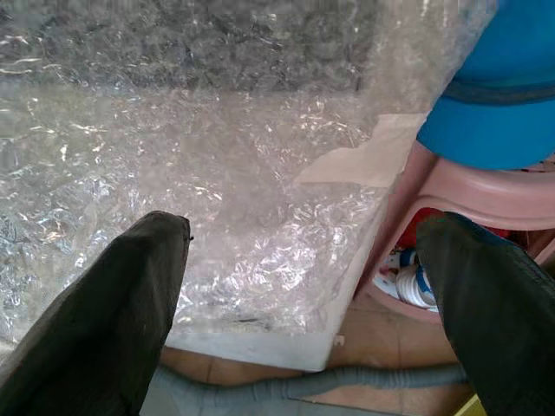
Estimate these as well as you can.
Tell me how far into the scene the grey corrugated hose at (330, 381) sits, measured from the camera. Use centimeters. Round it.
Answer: The camera is 72 cm from the grey corrugated hose at (330, 381).
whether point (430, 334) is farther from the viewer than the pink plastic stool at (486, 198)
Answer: yes
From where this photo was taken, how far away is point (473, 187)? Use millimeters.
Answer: It's 426 mm away.
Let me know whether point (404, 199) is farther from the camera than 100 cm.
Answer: no
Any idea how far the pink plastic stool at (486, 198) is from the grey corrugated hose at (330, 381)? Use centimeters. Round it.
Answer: Best guess: 50 cm.
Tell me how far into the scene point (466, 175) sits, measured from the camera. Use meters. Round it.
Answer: The depth is 0.43 m.
